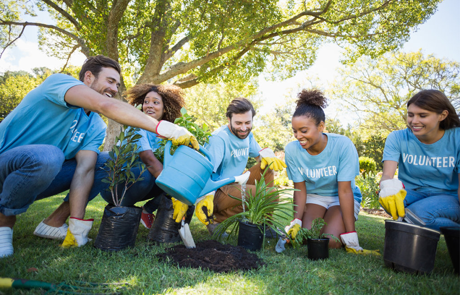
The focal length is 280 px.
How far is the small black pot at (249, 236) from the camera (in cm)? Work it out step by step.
Opposite edges: (250, 223), (250, 250)
Actual size ≈ 21.1 cm
Size in pixels = 250 − 223 = 27 px
Depth = focal length × actual size / size in pixels = 280 × 21.1 / 27 = 218.8 cm
